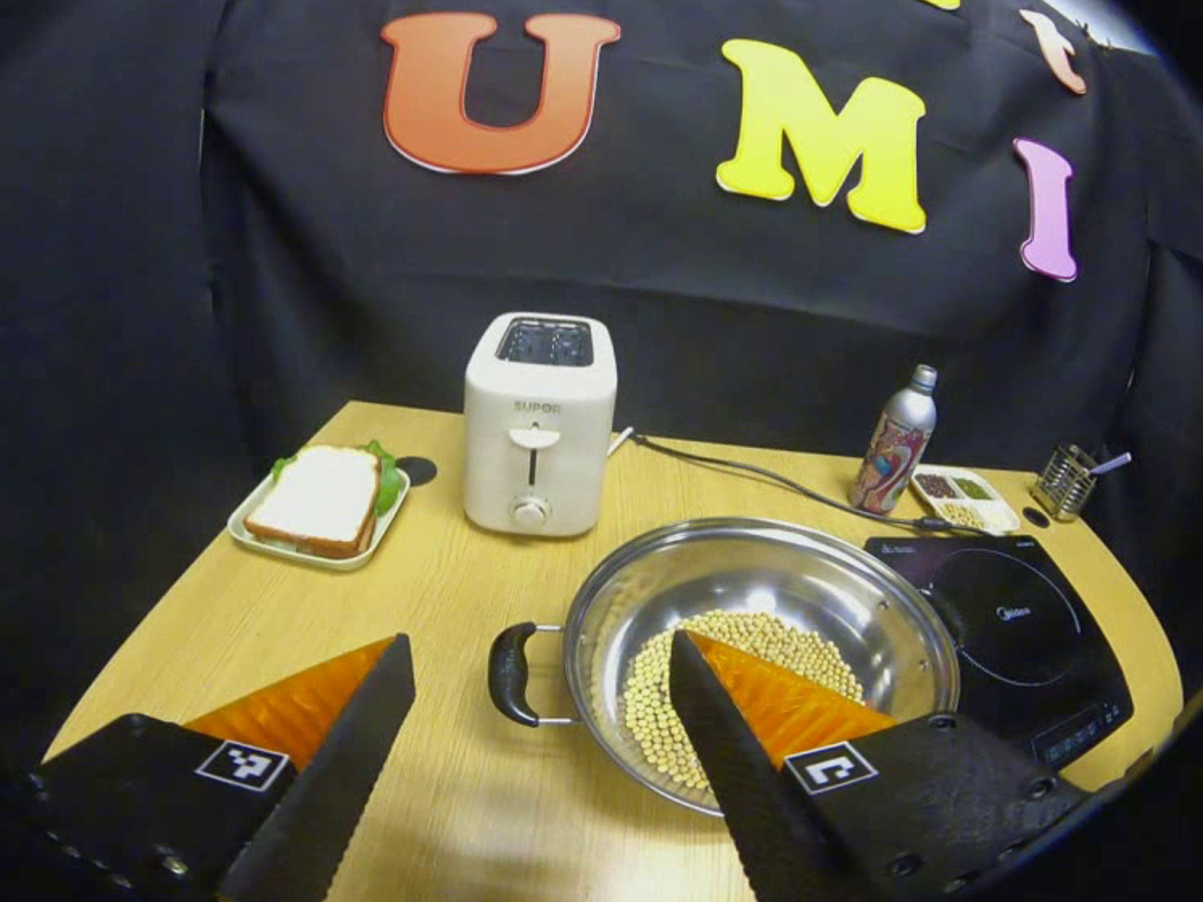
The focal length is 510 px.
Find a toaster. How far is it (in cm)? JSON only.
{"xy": [538, 422], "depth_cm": 37.7}
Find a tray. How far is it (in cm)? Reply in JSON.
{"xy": [388, 517], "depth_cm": 41.8}
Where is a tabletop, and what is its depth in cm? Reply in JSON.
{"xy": [239, 627], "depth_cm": 29.1}
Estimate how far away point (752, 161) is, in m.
0.559
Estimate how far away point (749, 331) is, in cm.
66.5
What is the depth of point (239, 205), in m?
0.540
